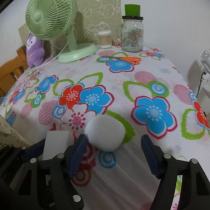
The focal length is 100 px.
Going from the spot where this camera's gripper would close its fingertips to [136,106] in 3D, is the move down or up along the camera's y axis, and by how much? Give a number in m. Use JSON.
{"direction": "up", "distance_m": 0.041}

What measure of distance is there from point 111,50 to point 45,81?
25.8 cm

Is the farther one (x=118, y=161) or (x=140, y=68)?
(x=140, y=68)

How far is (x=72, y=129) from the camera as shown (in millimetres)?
151

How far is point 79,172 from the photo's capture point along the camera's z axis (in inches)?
4.20

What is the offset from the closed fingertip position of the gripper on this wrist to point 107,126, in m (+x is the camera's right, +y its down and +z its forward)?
(-0.010, -0.015, 0.000)

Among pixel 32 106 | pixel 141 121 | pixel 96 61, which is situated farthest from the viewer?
pixel 96 61

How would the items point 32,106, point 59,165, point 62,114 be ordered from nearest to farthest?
point 59,165
point 62,114
point 32,106

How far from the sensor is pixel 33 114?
18.5 centimetres

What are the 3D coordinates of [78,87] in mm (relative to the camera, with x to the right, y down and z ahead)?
(-59, -39, 215)

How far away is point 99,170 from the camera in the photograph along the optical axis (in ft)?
0.352

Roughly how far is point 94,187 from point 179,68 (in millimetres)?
677

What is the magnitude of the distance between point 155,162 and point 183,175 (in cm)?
3.3

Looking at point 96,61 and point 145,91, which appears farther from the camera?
point 96,61

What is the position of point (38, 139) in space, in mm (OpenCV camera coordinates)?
(-124, 60, 144)

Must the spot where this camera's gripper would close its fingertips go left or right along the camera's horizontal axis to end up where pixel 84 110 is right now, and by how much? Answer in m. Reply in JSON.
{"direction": "left", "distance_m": 0.049}

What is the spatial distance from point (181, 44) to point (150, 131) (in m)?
0.536

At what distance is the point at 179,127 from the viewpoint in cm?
12.5

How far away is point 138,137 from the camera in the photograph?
0.129 meters

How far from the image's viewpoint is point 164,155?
0.067 metres

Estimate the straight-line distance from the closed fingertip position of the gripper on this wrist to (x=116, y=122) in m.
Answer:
0.022

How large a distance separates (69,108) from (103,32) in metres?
0.335

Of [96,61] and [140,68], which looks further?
[96,61]

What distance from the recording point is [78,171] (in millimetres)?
108

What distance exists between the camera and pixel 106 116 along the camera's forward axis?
0.140 metres

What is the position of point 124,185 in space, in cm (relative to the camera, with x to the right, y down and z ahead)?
(2.1, 9.8, 9.0)

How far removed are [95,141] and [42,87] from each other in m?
0.236
